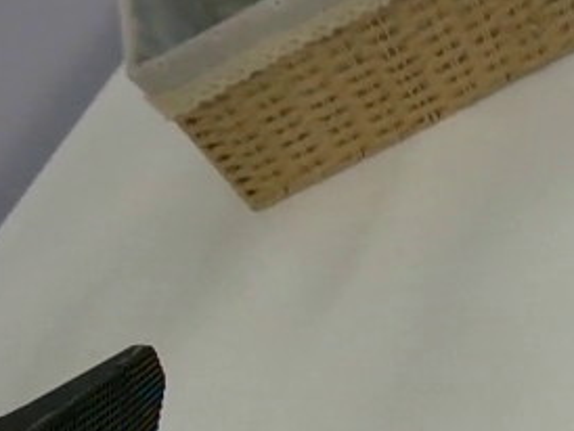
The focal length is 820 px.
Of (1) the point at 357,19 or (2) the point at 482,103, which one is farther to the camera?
(2) the point at 482,103

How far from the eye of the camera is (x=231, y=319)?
2.161 feet

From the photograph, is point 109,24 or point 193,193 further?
point 109,24

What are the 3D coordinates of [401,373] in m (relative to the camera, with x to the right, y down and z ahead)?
(0.078, 0.109, 0.555)

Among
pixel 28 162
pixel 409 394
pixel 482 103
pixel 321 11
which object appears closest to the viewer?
pixel 409 394

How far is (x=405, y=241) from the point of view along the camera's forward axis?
0.616m

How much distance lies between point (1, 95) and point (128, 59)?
37.4 centimetres

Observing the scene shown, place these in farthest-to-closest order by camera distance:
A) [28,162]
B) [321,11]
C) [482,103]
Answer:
[28,162] > [482,103] > [321,11]

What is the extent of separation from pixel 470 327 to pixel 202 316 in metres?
0.230

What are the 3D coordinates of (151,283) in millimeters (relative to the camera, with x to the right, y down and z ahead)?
(-114, 59, 725)

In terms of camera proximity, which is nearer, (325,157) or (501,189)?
(501,189)

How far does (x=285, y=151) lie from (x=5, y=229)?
13.63 inches

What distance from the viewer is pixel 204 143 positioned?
26.17 inches

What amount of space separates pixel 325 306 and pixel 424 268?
0.081 m

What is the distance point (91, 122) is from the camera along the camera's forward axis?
90.8cm

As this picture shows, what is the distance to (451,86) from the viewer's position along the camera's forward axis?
0.665 meters

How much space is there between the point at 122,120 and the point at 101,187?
0.086 m

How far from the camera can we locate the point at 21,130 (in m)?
0.954

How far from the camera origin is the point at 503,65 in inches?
25.92

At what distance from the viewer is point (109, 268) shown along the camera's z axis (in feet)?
2.498

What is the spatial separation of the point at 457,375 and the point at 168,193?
35.6 centimetres

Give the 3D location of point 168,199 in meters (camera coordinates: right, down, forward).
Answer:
(-0.106, -0.014, 0.775)

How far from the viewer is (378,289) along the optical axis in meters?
0.604
